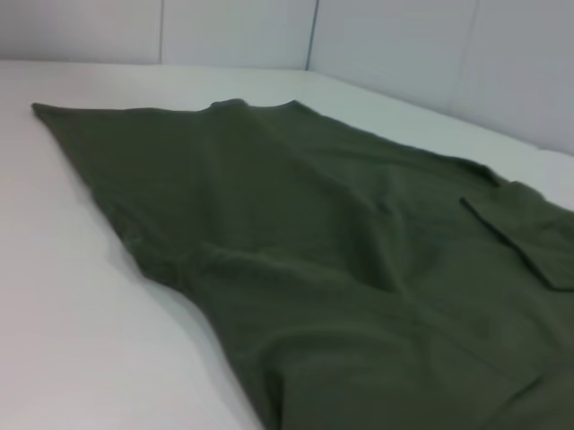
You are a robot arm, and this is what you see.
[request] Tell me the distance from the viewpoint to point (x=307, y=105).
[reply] 93.7 cm
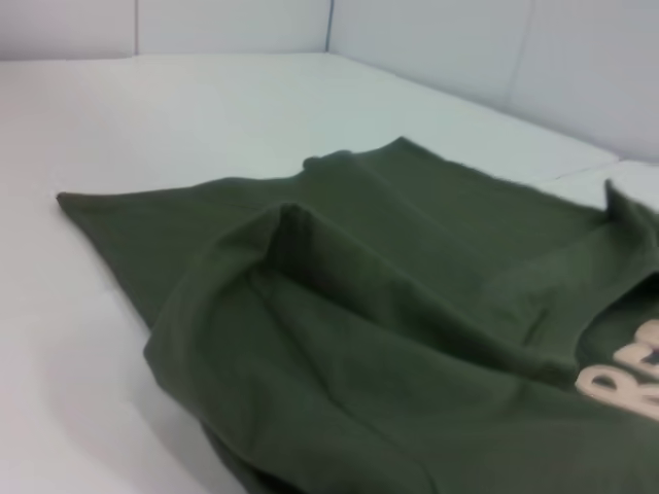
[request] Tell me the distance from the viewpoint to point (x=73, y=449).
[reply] 27.2 cm
